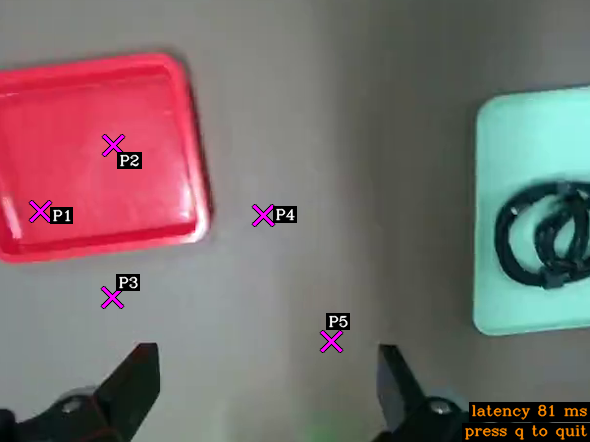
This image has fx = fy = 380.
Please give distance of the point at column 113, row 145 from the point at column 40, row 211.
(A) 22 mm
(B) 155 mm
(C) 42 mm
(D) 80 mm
(B) 155 mm
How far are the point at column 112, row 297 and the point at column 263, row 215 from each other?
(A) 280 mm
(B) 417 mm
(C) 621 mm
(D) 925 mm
(A) 280 mm
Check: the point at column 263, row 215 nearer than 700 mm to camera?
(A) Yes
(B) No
(A) Yes
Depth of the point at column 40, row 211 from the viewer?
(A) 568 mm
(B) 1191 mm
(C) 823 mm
(A) 568 mm
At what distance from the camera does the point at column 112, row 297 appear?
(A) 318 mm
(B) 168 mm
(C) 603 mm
(C) 603 mm
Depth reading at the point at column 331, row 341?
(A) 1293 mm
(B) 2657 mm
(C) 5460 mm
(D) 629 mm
(D) 629 mm
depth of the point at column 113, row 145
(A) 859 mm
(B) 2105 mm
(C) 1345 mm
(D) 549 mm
(D) 549 mm
